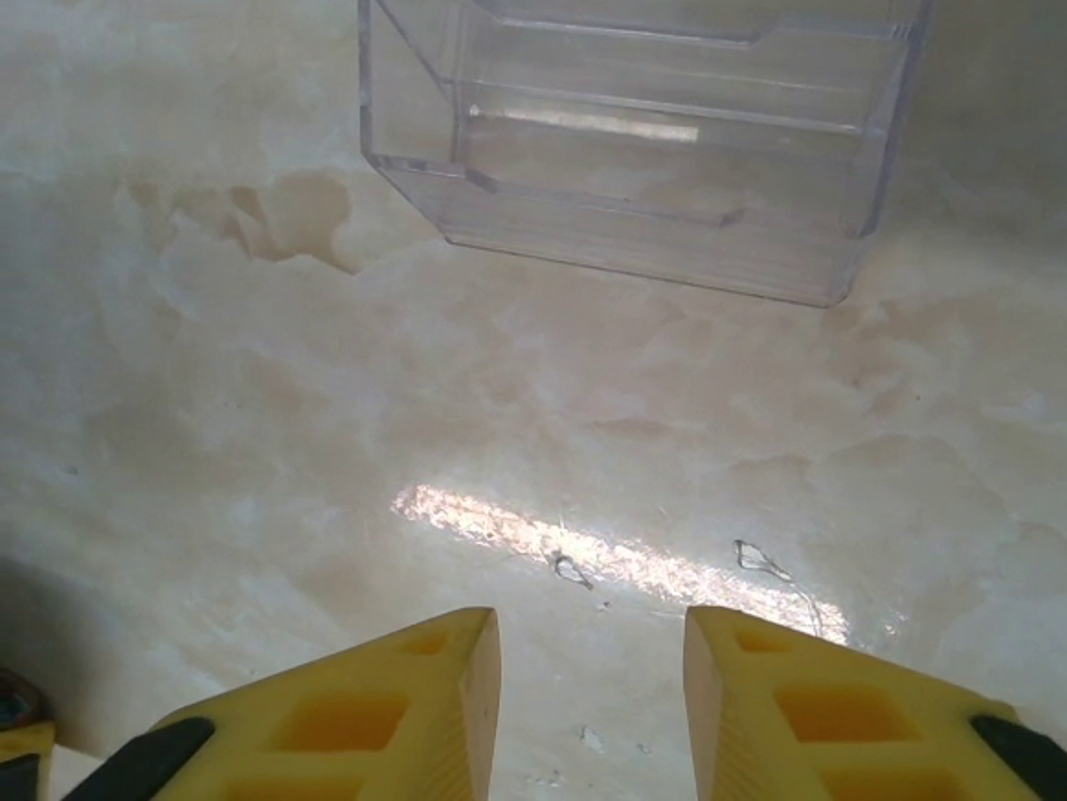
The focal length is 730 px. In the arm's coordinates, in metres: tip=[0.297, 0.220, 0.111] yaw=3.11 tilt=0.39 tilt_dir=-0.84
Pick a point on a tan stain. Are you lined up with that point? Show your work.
Tan stain: pixel (278, 215)
Going straight down, the gripper lands at: (696, 439)
Offset right in the image ≈ -0.122 m
Offset up in the image ≈ 0.059 m
Image right, in the arm's axes = (cos(yaw), sin(yaw)) = (cos(3.11), sin(3.11)) = (-1.000, 0.032)
Image up, in the arm's axes = (-sin(yaw), cos(yaw)) = (-0.032, -1.000)
Move = offset right × image right + offset up × image up = -0.122 × (-1.000, 0.032) + 0.059 × (-0.032, -1.000) = (0.120, -0.063) m
Target = tip + move = (0.297, 0.220) + (0.120, -0.063) = (0.417, 0.157) m
Length of the move = √(0.120² + (-0.063)²) = 0.136 m
Lined up (within 0.02 m)? 0.136 ≥ 0.02, so no
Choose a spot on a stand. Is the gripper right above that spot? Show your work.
Stand: pixel (643, 85)
Going straight down, the gripper lands at: (696, 439)
Offset right in the image ≈ -0.015 m
Offset up in the image ≈ 0.089 m
Image right, in the arm's axes = (cos(yaw), sin(yaw)) = (cos(3.11), sin(3.11)) = (-1.000, 0.032)
Image up, in the arm's axes = (-sin(yaw), cos(yaw)) = (-0.032, -1.000)
Move = offset right × image right + offset up × image up = -0.015 × (-1.000, 0.032) + 0.089 × (-0.032, -1.000) = (0.012, -0.089) m
Target = tip + move = (0.297, 0.220) + (0.012, -0.089) = (0.309, 0.131) m
Length of the move = √(0.012² + (-0.089)²) = 0.090 m
Lined up (within 0.02 m)? 0.090 ≥ 0.02, so no
